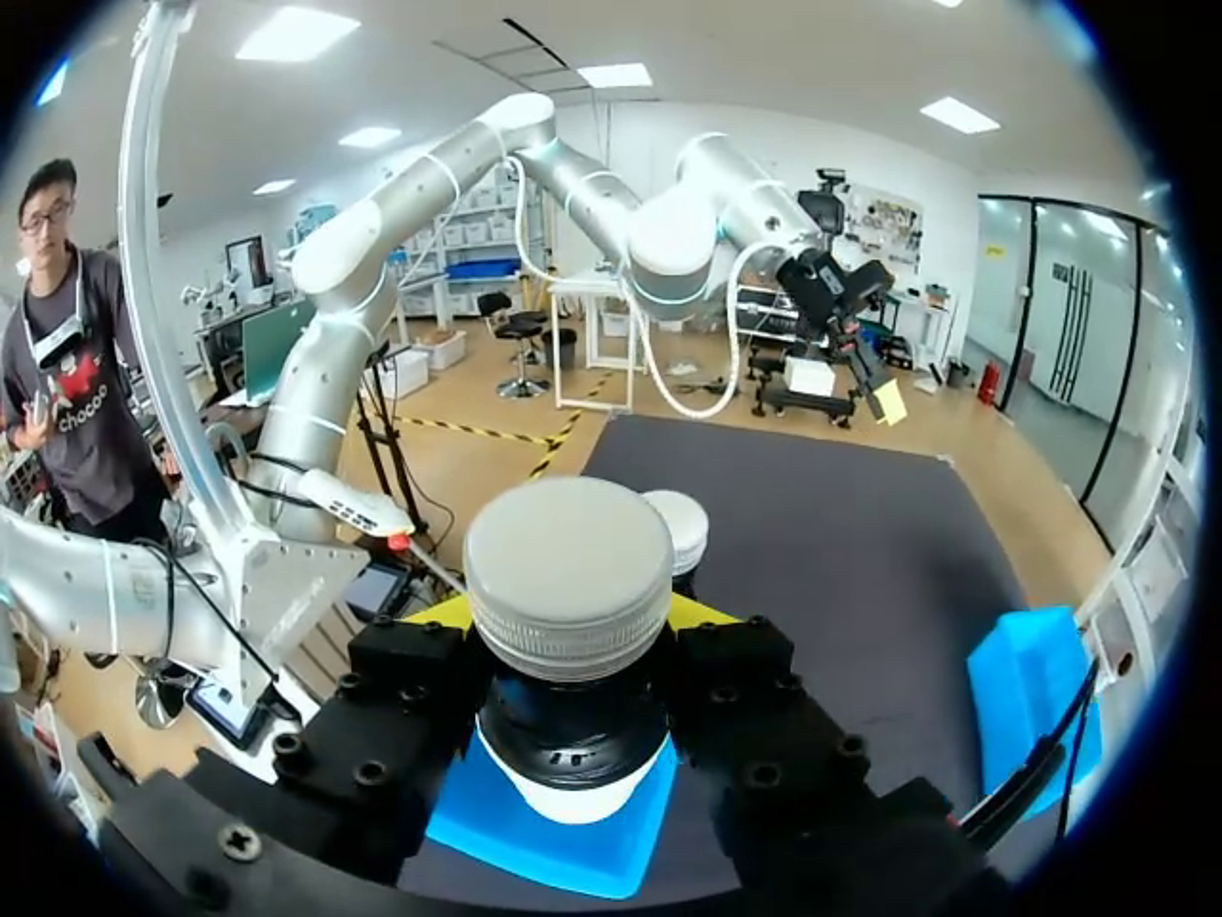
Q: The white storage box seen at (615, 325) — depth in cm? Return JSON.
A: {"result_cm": 330.2}
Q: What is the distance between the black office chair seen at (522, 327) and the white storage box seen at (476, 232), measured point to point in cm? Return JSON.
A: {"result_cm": 216.1}
